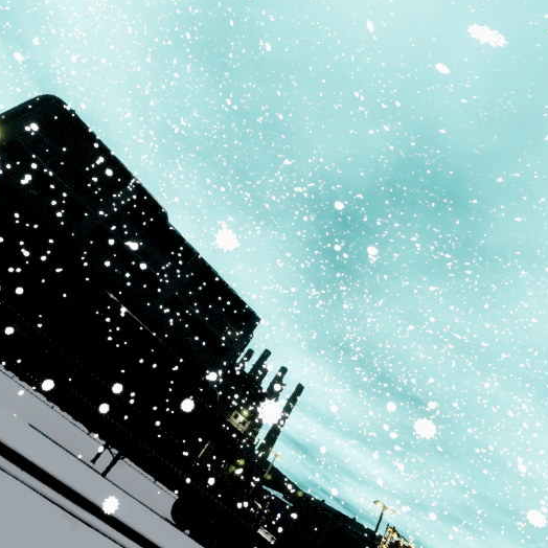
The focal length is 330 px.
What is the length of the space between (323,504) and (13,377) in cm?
7259

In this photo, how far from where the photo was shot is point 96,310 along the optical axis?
80.7ft

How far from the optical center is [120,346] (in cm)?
2048

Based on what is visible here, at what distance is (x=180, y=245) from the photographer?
2937cm

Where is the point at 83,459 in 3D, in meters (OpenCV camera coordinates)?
(-7.10, 6.88, 11.88)

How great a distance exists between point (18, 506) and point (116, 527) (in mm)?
2663

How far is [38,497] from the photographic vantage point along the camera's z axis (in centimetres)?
575

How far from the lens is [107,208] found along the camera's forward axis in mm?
26084

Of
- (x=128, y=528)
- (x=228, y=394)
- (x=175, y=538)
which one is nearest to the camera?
(x=128, y=528)

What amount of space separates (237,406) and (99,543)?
4354cm

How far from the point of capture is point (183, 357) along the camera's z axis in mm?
27810

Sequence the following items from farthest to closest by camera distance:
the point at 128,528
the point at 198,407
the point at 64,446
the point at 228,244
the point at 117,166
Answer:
the point at 117,166 → the point at 198,407 → the point at 64,446 → the point at 128,528 → the point at 228,244

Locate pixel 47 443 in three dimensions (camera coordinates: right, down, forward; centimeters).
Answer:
(-578, 433, 813)

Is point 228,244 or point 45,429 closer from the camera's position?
point 228,244

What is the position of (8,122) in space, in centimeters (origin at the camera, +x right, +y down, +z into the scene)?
(-1905, -1077, 2322)

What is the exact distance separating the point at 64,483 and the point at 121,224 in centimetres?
2354

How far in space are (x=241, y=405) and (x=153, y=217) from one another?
31083mm

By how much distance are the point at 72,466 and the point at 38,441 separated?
1.04 metres

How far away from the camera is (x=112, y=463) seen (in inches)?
415

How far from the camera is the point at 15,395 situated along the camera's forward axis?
482 inches

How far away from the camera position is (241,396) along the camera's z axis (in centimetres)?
4776

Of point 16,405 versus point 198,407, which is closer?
point 16,405

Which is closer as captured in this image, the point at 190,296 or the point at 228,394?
the point at 190,296
